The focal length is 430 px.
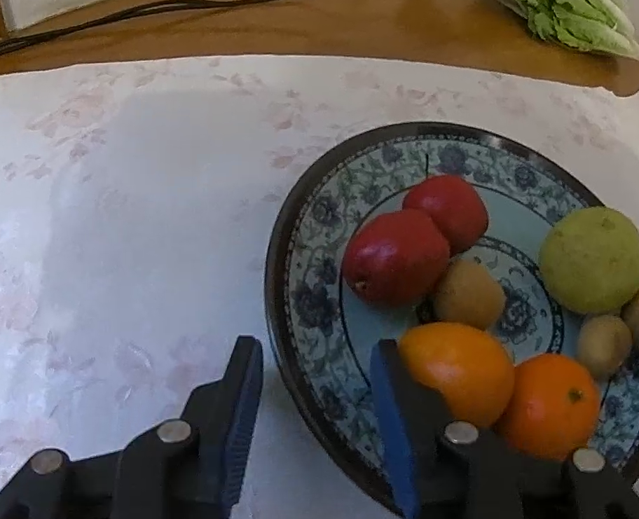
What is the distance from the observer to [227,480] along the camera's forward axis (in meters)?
0.074

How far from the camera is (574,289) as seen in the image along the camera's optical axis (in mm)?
140

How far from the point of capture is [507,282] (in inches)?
6.48

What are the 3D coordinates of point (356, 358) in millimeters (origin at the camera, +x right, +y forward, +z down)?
(12, 136, 32)

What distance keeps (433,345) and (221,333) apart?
0.226 ft

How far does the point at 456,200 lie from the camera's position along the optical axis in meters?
0.146

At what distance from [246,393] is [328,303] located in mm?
51

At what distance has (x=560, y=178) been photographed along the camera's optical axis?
0.189 meters

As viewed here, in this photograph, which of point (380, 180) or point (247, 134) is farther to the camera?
point (247, 134)

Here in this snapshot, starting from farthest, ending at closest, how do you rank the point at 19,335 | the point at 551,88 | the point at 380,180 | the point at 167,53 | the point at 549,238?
the point at 551,88
the point at 167,53
the point at 380,180
the point at 549,238
the point at 19,335

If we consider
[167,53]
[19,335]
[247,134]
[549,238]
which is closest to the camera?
[19,335]

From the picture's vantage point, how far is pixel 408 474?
0.243ft

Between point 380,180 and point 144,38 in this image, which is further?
point 144,38

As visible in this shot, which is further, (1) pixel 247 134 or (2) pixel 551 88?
(2) pixel 551 88

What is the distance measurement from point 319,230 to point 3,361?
0.125 m

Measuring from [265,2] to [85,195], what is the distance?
0.766 feet

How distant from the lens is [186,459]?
0.075 m

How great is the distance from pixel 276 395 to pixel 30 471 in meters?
0.081

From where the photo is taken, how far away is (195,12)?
0.915ft

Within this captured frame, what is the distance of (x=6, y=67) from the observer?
0.716 feet

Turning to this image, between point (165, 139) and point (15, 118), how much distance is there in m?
0.097

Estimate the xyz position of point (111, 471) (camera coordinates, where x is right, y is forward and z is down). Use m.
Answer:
(-0.041, 0.071, 0.043)

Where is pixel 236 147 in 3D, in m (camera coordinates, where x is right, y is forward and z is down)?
(-0.038, 0.192, -0.052)
